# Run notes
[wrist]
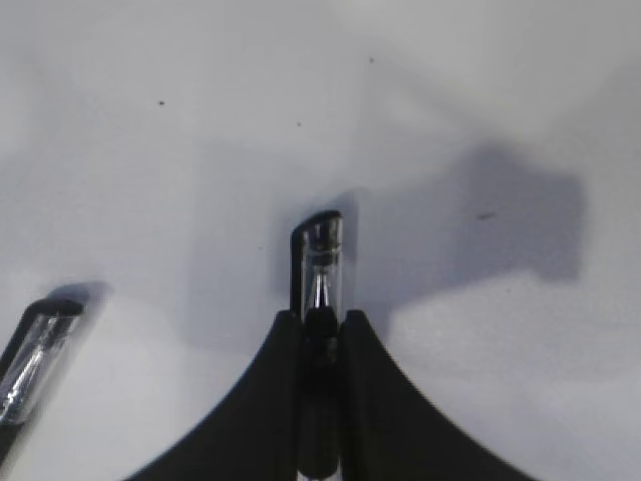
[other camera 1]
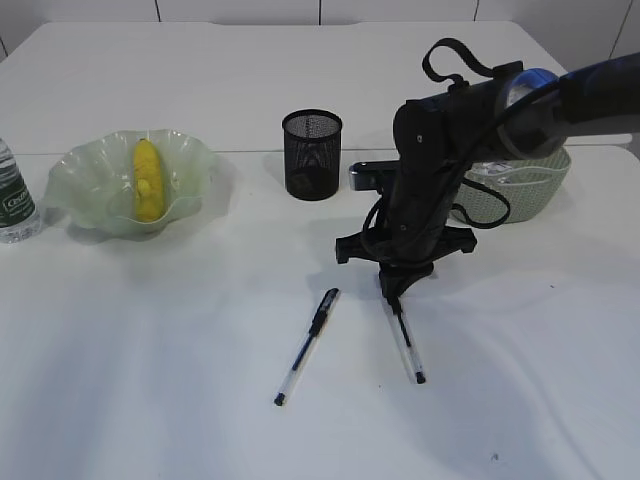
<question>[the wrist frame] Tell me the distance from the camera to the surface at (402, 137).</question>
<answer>0.116 metres</answer>
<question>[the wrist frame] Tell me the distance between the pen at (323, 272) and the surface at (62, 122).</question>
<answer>0.072 metres</answer>
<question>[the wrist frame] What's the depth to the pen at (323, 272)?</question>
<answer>0.117 metres</answer>
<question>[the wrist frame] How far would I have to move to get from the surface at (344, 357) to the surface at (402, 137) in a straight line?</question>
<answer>0.053 metres</answer>
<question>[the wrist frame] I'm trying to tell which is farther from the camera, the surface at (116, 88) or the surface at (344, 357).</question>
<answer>the surface at (116, 88)</answer>
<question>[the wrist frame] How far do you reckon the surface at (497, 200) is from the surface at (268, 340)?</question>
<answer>0.063 metres</answer>
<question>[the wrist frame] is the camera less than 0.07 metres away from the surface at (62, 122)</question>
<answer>no</answer>
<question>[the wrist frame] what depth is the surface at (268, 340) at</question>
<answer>0.099 metres</answer>
